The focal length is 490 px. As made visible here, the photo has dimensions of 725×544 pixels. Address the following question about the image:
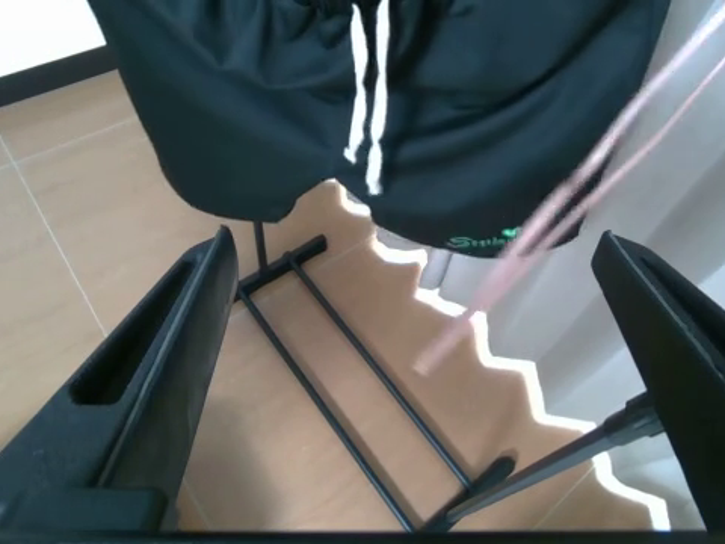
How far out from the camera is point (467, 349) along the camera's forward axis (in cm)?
131.9

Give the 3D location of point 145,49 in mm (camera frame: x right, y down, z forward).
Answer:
(-178, -184, 405)

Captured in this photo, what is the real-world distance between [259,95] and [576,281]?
733mm

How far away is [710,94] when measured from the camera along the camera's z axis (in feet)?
1.884

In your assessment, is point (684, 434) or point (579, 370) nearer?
point (684, 434)

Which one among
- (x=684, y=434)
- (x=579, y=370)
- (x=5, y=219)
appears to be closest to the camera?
(x=684, y=434)

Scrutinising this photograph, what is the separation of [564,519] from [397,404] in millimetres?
468

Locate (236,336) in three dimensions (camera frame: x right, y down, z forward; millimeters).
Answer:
(-323, 166, 1265)

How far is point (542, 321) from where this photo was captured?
1083 millimetres

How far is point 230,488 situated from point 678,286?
112.9cm

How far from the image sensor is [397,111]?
16.51 inches

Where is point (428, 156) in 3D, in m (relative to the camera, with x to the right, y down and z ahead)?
(0.062, -0.108, 0.457)

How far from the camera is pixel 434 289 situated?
135.5 cm

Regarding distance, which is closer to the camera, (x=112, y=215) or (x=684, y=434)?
(x=684, y=434)

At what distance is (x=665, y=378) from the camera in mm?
107

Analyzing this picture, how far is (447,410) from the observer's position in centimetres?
122.6

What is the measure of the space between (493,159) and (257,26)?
23.6 centimetres

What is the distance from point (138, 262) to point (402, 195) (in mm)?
1062

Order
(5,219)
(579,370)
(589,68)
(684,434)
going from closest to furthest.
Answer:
1. (684,434)
2. (589,68)
3. (579,370)
4. (5,219)

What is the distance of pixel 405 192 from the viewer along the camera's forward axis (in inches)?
19.67

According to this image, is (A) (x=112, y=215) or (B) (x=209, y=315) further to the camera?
(A) (x=112, y=215)

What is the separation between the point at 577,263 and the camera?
897mm

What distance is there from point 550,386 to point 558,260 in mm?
416
